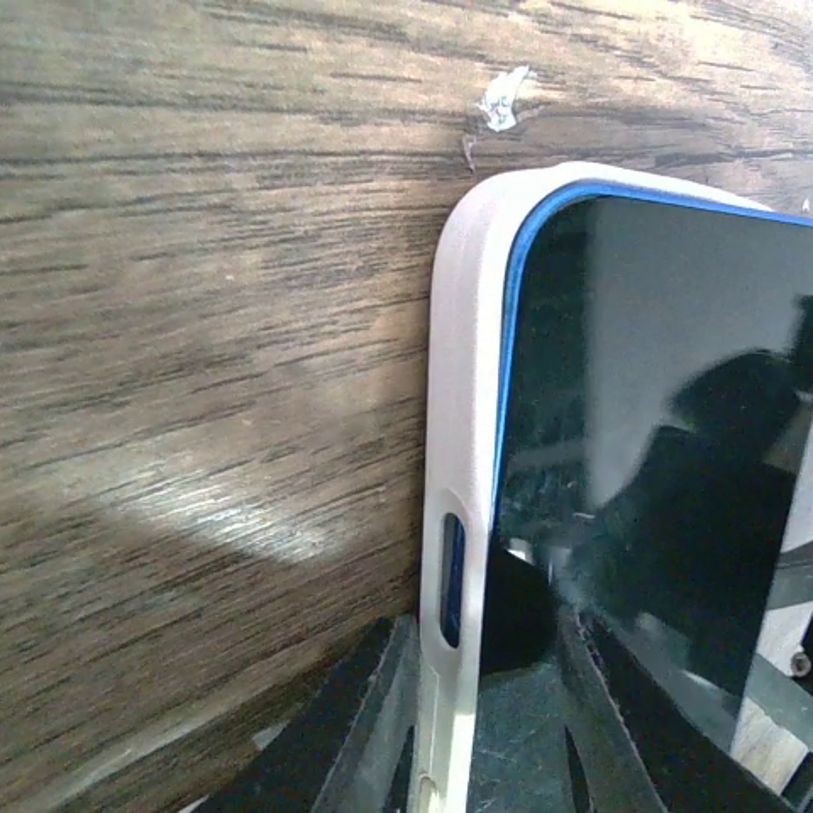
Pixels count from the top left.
* **wrist image vertical delta from the tool axis to the phone seen at [630, 334] (cm):** 4.4 up
* **the white case seen at [486, 219] ahead of fingertips along the gripper's pointing direction (cm):** 0.5
* **hand-cam up/down offset from the gripper axis to the white case seen at [486, 219] (cm):** 6.0 up
* **the phone seen at [630, 334] L-R distance from jaws (cm):** 1.9 to the right
